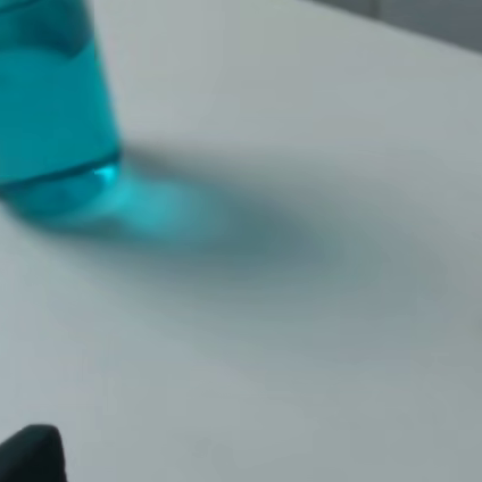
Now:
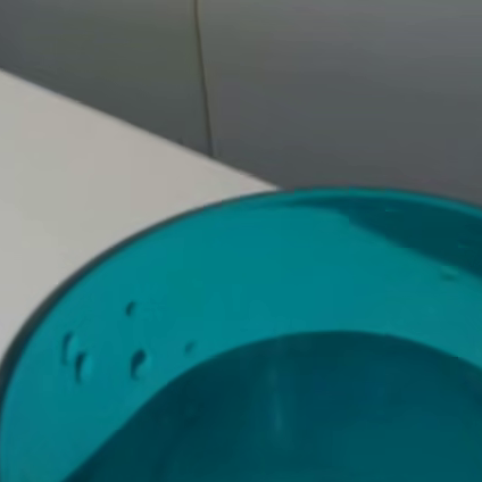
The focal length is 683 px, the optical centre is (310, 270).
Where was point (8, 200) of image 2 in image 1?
out of view
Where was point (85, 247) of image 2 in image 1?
out of view
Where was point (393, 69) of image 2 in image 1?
out of view
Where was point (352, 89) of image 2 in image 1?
out of view
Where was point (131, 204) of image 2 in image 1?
out of view
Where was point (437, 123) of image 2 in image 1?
out of view
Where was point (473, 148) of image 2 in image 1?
out of view
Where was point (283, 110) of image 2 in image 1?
out of view
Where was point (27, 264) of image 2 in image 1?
out of view
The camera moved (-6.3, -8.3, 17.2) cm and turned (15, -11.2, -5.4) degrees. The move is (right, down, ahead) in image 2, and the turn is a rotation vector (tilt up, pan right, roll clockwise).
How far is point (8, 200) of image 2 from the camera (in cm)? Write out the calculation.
Match in image 1: out of view, so can't triangulate
Estimated depth ≈ 33.1 cm
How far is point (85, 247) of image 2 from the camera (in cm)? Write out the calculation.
Match in image 1: out of view, so can't triangulate
Estimated depth ≈ 30.1 cm
